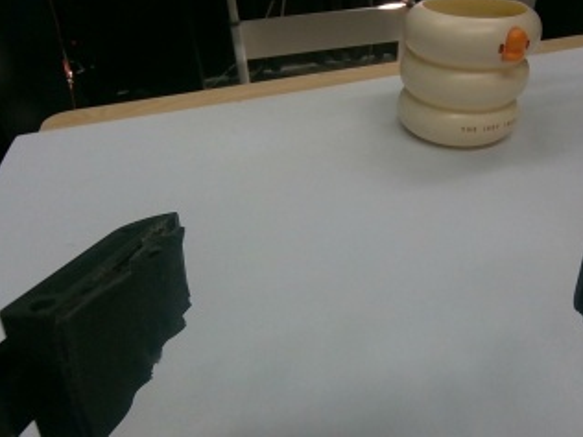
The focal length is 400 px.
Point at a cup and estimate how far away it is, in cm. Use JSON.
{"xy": [471, 35], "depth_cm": 27.4}
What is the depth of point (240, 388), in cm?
17.5
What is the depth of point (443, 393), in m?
0.172
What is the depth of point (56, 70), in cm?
112.2
